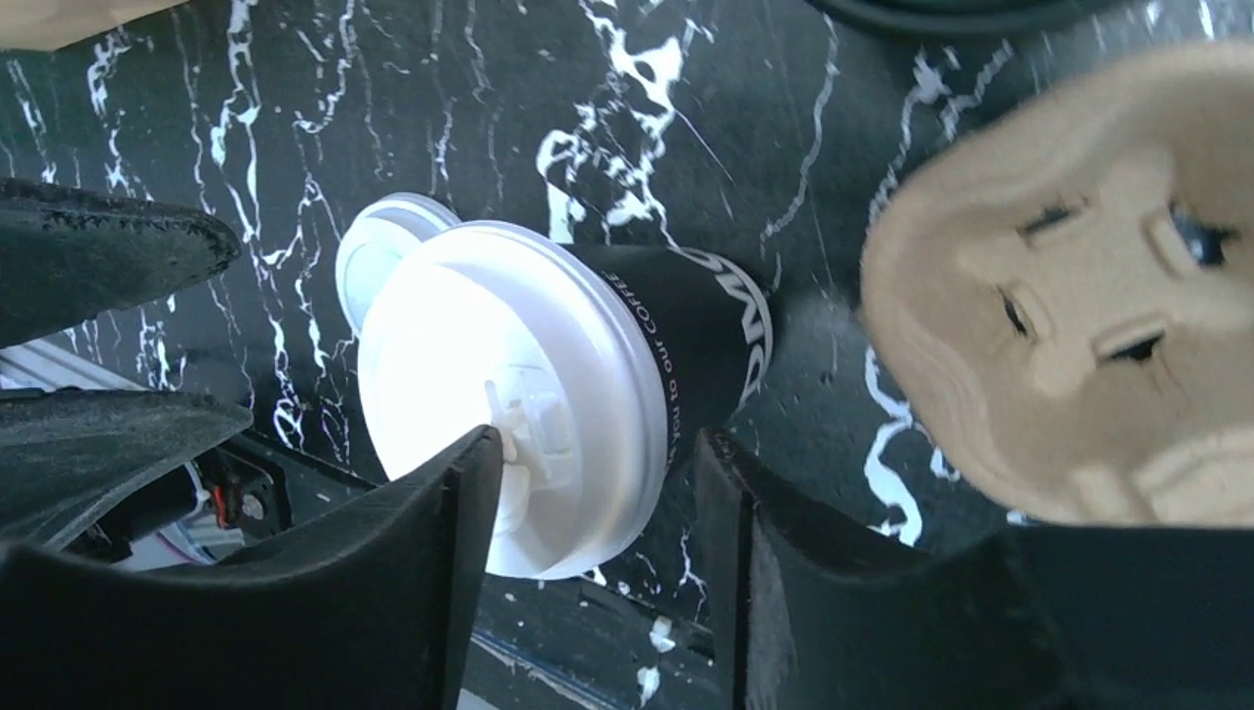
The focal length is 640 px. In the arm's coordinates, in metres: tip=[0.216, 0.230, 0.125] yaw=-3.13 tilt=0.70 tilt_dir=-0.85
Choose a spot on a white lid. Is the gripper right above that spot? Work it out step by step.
White lid: pixel (503, 340)
Where the gripper would land: (594, 437)
Gap right in the image ~ -0.015 m
Gap up in the image ~ 0.025 m
Image right, in the arm's axes = (cos(yaw), sin(yaw)) = (cos(-3.13), sin(-3.13)) = (-1.000, -0.012)
Image up, in the arm's axes = (-sin(yaw), cos(yaw)) = (0.012, -1.000)
Move = gap right * image right + gap up * image up = -0.015 * (-1.000, -0.012) + 0.025 * (0.012, -1.000) = (0.015, -0.025) m
Target = tip + move = (0.216, 0.230) + (0.015, -0.025) = (0.231, 0.205) m
Length of the move = sqrt(0.015**2 + (-0.025)**2) = 0.029 m
Lined up (within 0.02 m)? 0.029 >= 0.02, so no
